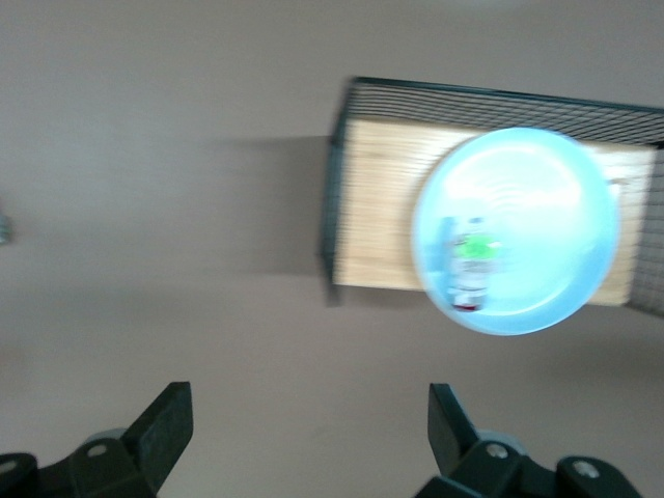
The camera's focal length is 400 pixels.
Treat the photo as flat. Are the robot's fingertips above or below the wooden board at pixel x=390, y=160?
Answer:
Below
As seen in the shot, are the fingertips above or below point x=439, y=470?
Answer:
Above
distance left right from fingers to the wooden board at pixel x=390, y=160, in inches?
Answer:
Right 2.3 inches
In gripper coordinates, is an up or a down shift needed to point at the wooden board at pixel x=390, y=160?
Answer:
Up
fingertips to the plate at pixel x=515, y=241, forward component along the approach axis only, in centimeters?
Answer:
Approx. 21.6 centimeters
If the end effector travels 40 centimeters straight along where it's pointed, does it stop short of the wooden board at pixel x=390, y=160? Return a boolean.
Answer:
False
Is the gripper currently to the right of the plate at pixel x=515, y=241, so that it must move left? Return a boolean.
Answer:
False
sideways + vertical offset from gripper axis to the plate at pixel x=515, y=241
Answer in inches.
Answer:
Right 7.0 inches; up 2.2 inches
